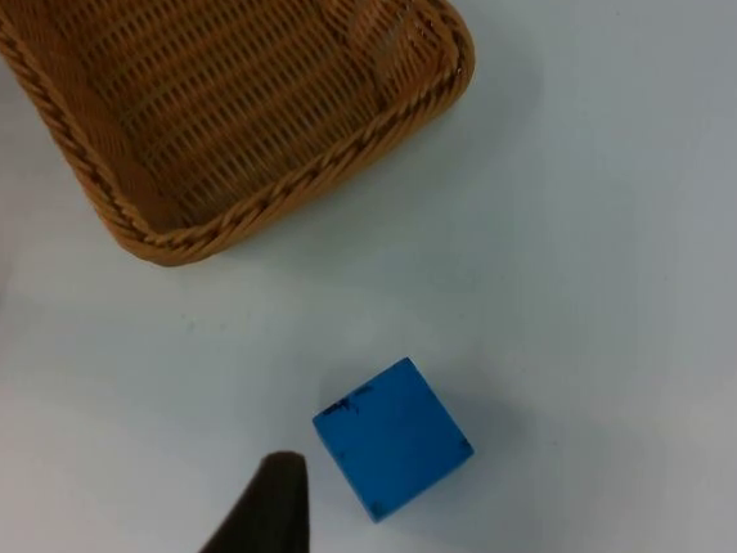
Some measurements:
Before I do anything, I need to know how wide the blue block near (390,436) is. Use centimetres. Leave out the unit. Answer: 4.9
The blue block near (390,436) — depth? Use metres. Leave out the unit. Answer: 0.326
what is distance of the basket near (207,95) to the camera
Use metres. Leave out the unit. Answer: 0.422
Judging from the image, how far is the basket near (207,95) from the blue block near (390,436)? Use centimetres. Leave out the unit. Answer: 21.3
